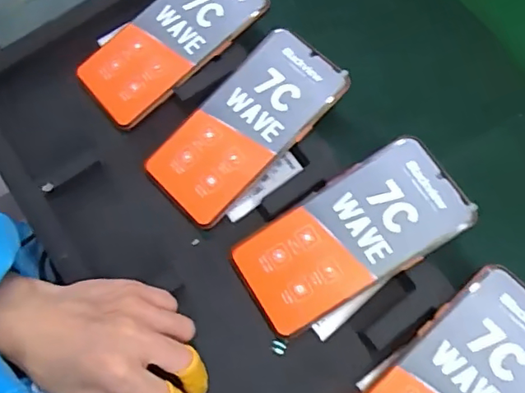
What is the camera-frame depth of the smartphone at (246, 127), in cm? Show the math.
Edges: (318, 53), (174, 201)
True size across the view ≈ 16.5 cm
Size in the image = √((318 − 174)² + (201 − 53)²) = 206 px
Focal length ≈ 550 px
Distance = focal length × true size ÷ size in the image = 550 × 16.5 ÷ 206 = 44.1 cm
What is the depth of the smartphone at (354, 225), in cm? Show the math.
Edges: (255, 299), (447, 175)
True size across the view ≈ 16.7 cm
Size in the image = √((447 − 255)² + (299 − 175)²) = 229 px
Distance = focal length × true size ÷ size in the image = 550 × 16.7 ÷ 229 = 40.1 cm
